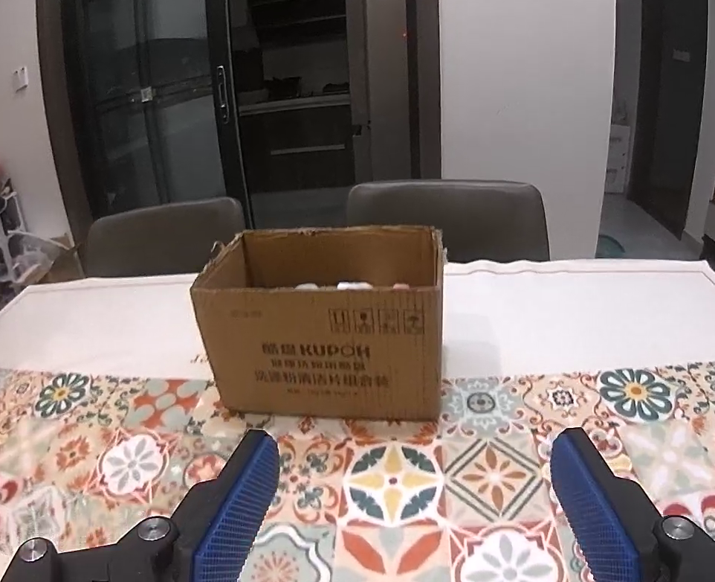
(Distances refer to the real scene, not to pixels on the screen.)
Euclidean point 55,205–point 499,285: 189.8 cm
point 55,205 distance from lens: 168.4 cm
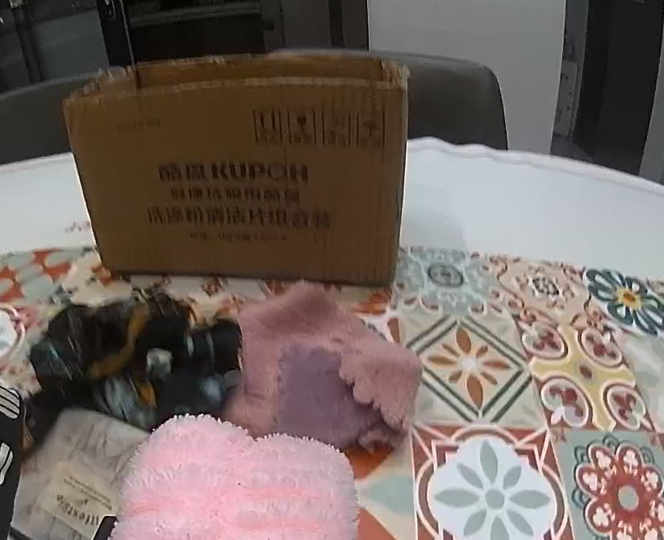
Euclidean point 595,212–point 209,18: 314.8 cm
point 127,462 distance from lens: 21.0 cm
